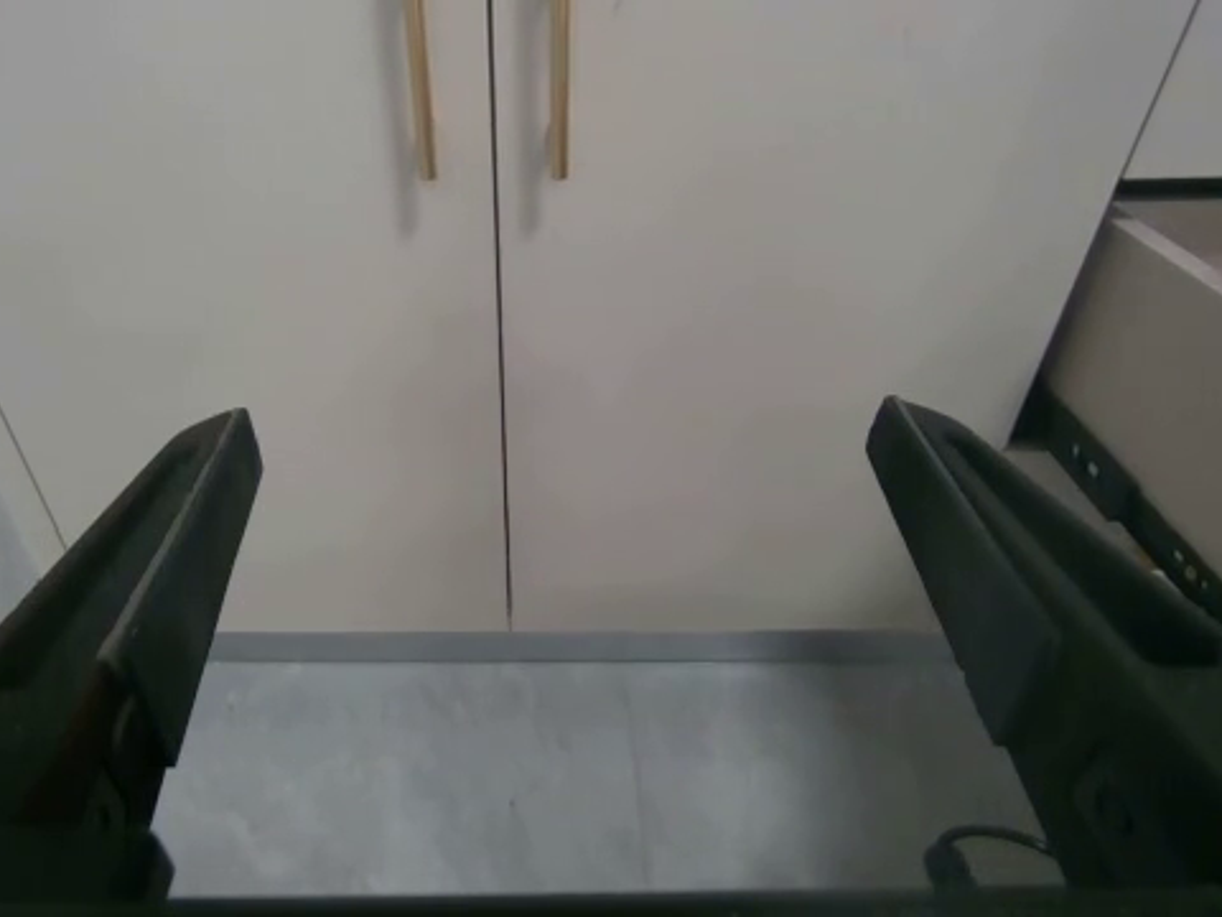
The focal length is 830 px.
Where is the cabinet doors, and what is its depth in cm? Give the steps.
Pixel: (711, 306)
Endpoints: (505, 315), (1057, 315)
Size in pixels = 1057 − 505 = 552 px
Physical size ≈ 39.2 cm
Distance from the camera = focal length × physical size ÷ size in pixels = 830 × 39.2 ÷ 552 = 58.9 cm
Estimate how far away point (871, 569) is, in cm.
74.5
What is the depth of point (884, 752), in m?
0.80
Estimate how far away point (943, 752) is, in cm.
80.2
